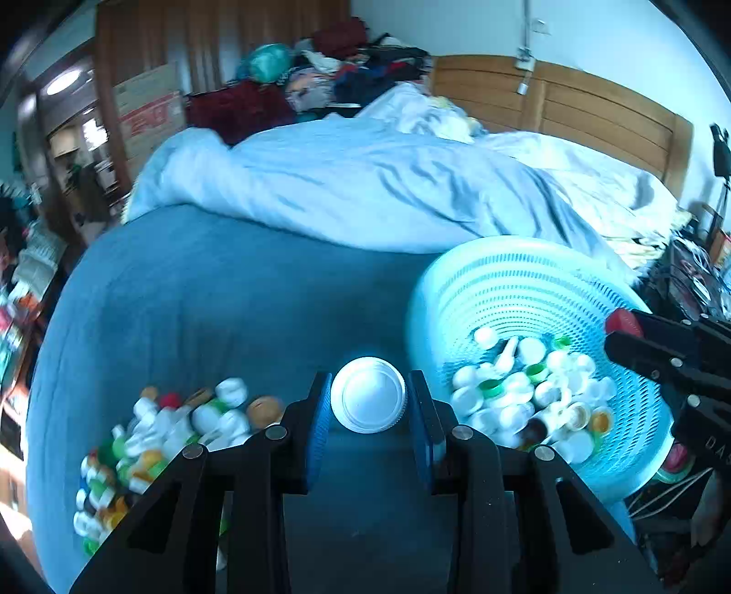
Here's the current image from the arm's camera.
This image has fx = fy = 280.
the basket @ (526, 274) camera depth:
36 centimetres
measured depth of the spot at (240, 132):
113 centimetres
true distance the basket @ (526, 274) to the spot at (240, 132):
145 centimetres
the spot at (474, 116) depth (from camera):
110 centimetres
deeper of the spot at (278, 394) and the spot at (559, 447):
the spot at (278, 394)
